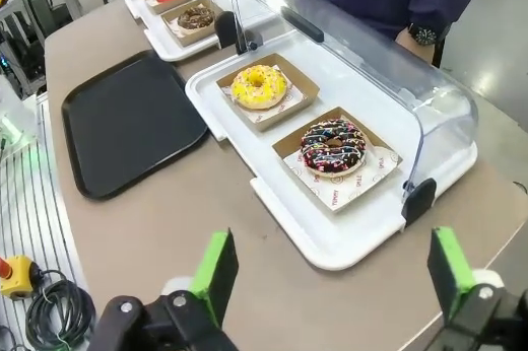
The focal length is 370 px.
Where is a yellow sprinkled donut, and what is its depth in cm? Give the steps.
Position in the image: (260, 85)
Endpoints: (232, 87), (286, 87)
Apparent size = 286 - 232 = 54 px
Actual size ≈ 9.5 cm
Depth = focal length · actual size / apparent size = 370 · 9.5 / 54 = 65.1 cm
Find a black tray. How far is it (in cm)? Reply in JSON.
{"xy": [131, 121], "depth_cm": 62.9}
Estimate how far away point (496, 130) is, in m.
1.73
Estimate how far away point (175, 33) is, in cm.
79.6
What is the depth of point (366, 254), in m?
0.42
